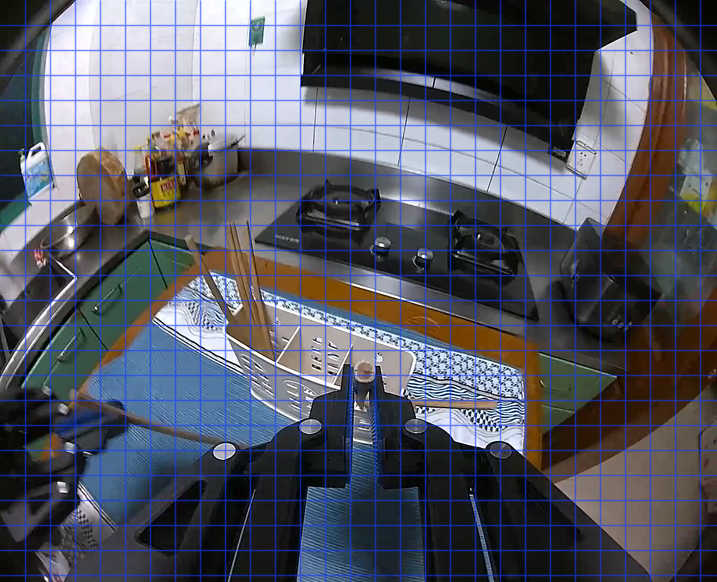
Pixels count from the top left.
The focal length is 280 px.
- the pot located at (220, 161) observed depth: 0.851 m
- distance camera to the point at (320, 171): 0.950 m
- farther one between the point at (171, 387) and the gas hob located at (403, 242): the gas hob located at (403, 242)
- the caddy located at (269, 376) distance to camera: 0.277 m
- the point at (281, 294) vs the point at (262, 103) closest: the point at (281, 294)
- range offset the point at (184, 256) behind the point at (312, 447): 0.640 m
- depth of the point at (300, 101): 0.793 m
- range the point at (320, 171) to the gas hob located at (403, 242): 0.480 m
